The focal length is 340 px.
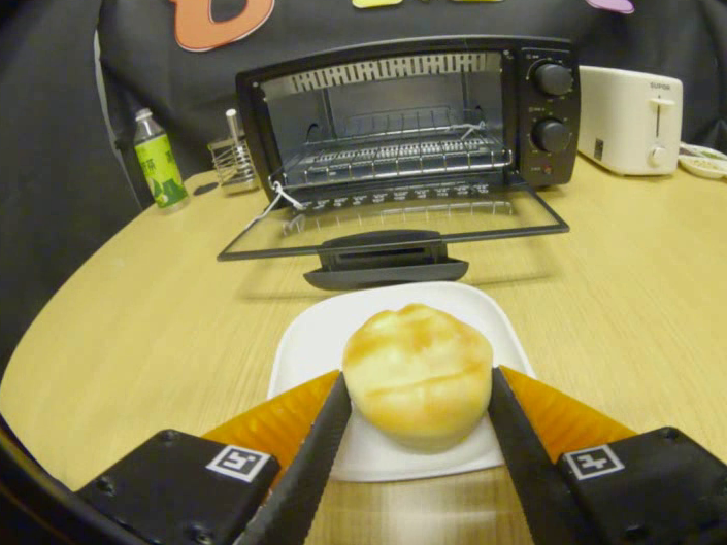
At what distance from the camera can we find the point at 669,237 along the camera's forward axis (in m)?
0.213

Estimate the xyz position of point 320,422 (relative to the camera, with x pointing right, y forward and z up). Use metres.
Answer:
(-0.017, 0.108, -0.061)

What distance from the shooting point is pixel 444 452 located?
12.5cm

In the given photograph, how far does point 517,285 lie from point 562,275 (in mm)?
39

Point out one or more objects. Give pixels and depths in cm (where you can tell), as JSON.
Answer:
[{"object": "door handle", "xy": [385, 259], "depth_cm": 21.7}, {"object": "golden round bun", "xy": [418, 372], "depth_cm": 12.0}, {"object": "green-labelled bottle", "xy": [159, 159], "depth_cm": 44.4}, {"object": "white pop-up toaster", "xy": [631, 120], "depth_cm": 25.8}, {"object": "small wire holder", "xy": [233, 160]}, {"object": "wire rack", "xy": [398, 159]}]

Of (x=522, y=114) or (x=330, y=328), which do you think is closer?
(x=330, y=328)

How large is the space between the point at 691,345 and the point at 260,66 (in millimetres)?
431

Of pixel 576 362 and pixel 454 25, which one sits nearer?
pixel 576 362

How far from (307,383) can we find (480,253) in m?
0.178

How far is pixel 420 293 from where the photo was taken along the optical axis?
0.210 meters

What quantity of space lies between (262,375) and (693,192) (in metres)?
0.514

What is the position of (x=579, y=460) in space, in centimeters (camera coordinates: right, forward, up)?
(5.1, 6.0, -5.7)

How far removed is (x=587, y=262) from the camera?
219 mm

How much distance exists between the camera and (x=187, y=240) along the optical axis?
0.392 metres

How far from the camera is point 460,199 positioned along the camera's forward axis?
1.031 ft

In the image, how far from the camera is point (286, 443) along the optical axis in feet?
0.311

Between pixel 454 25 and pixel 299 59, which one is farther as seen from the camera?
pixel 454 25

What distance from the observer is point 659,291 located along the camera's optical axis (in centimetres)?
17.3
